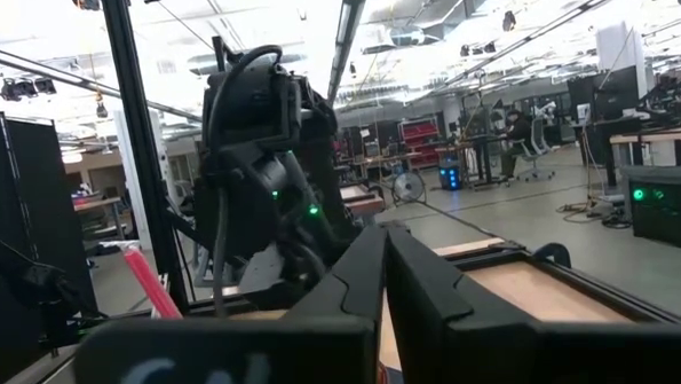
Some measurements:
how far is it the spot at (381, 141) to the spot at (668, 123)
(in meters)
3.438 meters
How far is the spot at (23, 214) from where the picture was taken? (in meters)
2.415 meters
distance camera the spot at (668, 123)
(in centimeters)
318.1 centimeters
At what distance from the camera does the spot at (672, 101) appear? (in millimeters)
3219 millimeters
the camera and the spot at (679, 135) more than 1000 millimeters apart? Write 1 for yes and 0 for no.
1
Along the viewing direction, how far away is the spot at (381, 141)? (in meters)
5.743 meters
